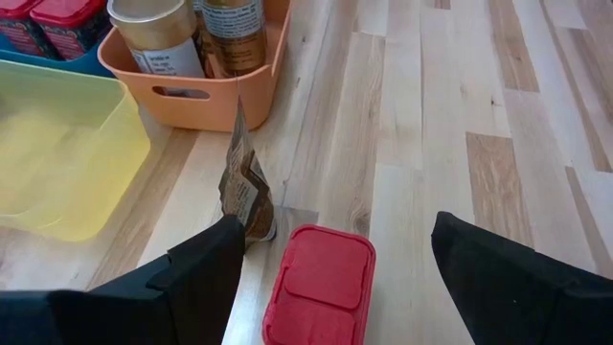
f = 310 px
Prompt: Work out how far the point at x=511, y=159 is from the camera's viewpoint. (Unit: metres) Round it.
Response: 0.30

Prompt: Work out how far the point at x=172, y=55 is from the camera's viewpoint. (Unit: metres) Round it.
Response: 0.25

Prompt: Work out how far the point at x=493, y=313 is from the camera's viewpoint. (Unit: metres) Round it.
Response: 0.07

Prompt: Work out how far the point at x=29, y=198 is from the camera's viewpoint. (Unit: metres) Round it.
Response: 0.27

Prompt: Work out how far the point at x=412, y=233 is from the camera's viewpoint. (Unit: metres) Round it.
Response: 0.26

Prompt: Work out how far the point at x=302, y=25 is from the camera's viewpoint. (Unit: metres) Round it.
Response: 0.41

